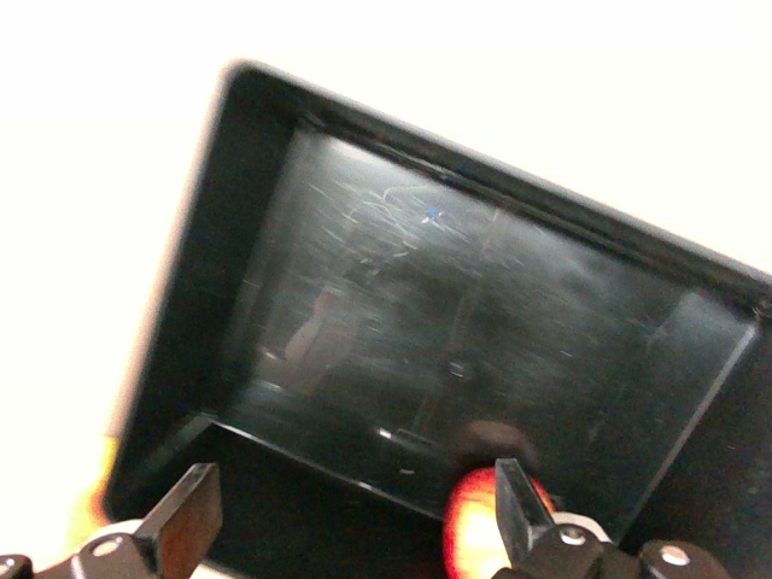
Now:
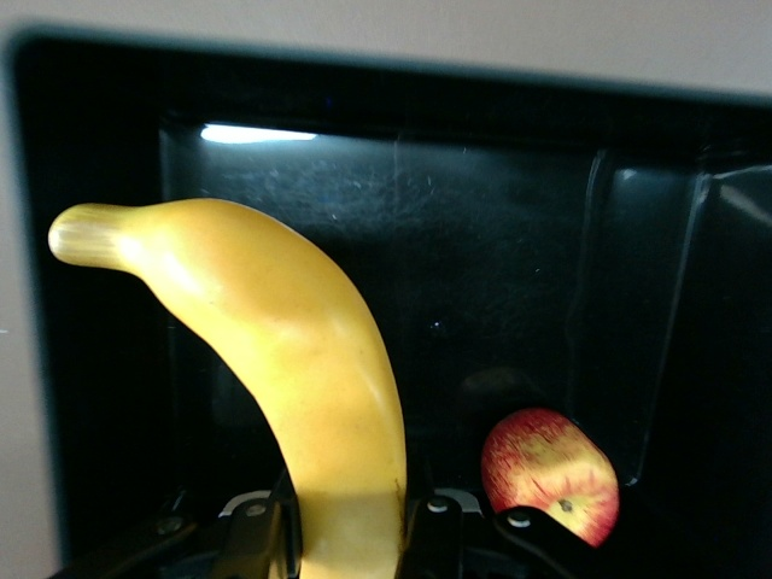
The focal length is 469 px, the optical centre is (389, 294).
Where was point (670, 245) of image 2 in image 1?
[700, 379]
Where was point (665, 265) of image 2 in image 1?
[688, 395]
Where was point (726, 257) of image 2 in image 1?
[746, 411]
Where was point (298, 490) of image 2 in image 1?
moved
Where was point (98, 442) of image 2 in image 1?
[169, 352]
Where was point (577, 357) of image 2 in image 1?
[575, 443]
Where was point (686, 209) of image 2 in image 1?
[728, 352]
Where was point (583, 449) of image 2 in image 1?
hidden
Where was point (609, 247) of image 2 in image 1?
[641, 359]
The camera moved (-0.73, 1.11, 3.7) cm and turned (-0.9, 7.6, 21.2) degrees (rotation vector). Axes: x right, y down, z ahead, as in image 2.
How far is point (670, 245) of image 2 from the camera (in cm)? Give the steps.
Same point in image 1: (700, 379)
Lens distortion: small
Corrected for the turn = (700, 379) rotated by (0.9, -7.6, -21.2) degrees = (625, 267)
Shift in x = 625 - 670 = -45 px
Pixels from centre = 625 - 389 = 236 px
Depth = (focal length · move right - pixels from centre · move ahead) / shift = (469 · (-0.73) - 236 · 3.7) / (-45) = (-342.37 - 873.2) / (-45) = -1215.57 / (-45) = 27.0 cm
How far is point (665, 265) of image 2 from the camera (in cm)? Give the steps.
Same point in image 1: (688, 395)
Lens distortion: small
Corrected for the turn = (688, 395) rotated by (0.9, -7.6, -21.2) degrees = (621, 285)
Shift in x = 621 - 665 = -44 px
Pixels from centre = 621 - 389 = 232 px
Depth = (focal length · move right - pixels from centre · move ahead) / shift = (469 · (-0.73) - 232 · 3.7) / (-44) = (-342.37 - 858.4) / (-44) = -1200.77 / (-44) = 27.3 cm
